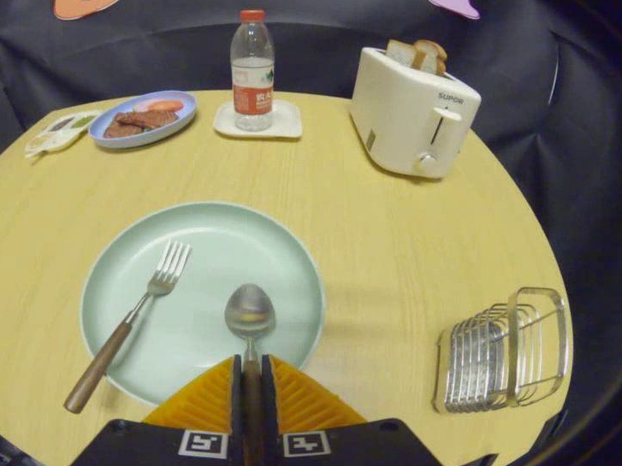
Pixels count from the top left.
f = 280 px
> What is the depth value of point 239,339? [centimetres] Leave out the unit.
19.3
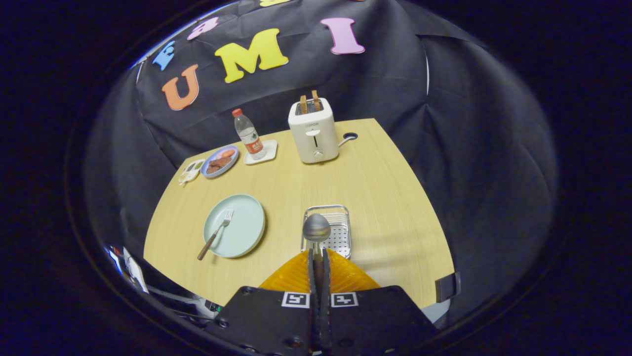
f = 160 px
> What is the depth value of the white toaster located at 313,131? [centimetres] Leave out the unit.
39.1
